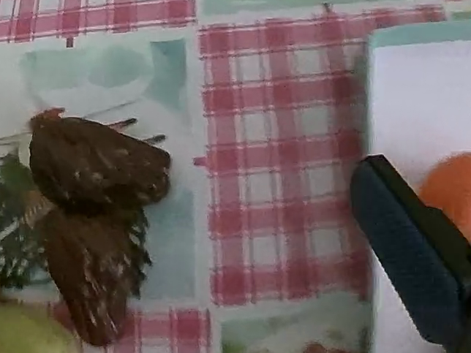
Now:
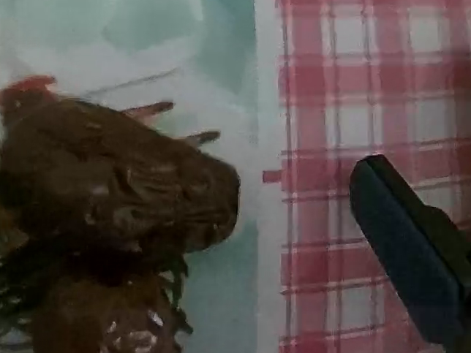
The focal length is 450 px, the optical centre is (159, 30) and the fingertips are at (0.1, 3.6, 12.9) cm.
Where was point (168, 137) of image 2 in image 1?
[126, 136]
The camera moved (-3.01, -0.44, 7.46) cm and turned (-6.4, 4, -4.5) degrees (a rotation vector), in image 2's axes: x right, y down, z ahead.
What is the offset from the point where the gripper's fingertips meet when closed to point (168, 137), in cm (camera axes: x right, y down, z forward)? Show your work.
Match in image 1: (126, 136)
Lens distortion: small
Without the rotation = (126, 136) rotated by (6.4, -4, 4.5) degrees = (89, 81)
Disparity in x = 89 - 168 = -79 px
Pixels from centre = 89 - 159 = -70 px
Depth = (focal length * move right - pixels from centre * move ahead) / disparity = (450 * (-3.01) - (-70) * 7.46) / (-79) = (-1354.5 - (-522.2)) / (-79) = -832.3 / (-79) = 10.5 cm
Right of the camera = (x - centre x) * depth / focal length = (168 - 159) * 10.5 / 450 = 0.2 cm
Down from the camera = (y - centre y) * depth / focal length = (137 - 30) * 10.5 / 450 = 2.5 cm
Offset = (right, down, depth) - fingertips = (0.2, 2.5, 10.5) - (0.1, 3.6, 12.9) = (0.1, -1.1, -2.4) cm
If I closed now, would that point be between the fingertips? maybe
